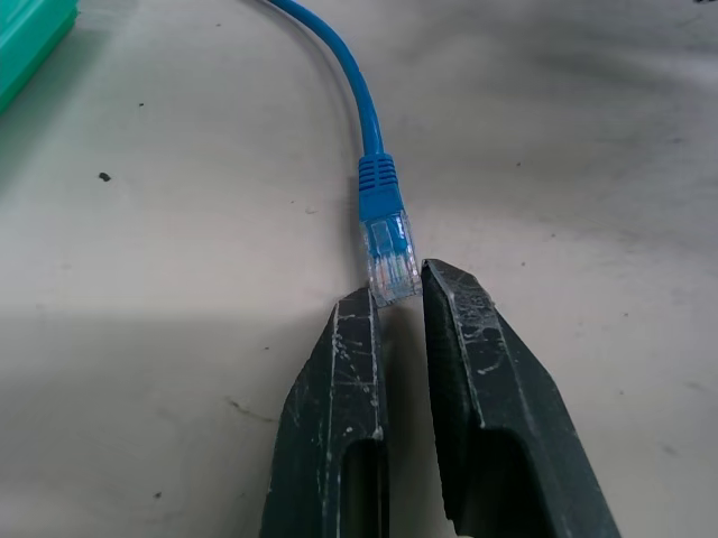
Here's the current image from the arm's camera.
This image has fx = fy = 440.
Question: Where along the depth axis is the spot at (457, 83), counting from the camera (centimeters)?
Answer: 14.6 cm

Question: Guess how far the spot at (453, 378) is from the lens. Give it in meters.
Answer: 0.067 m

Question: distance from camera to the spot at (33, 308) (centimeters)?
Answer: 10.0 cm

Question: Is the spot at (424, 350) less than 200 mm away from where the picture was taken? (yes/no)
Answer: yes

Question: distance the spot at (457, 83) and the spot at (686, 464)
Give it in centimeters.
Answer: 12.1 cm

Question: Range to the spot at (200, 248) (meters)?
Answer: 0.109 m

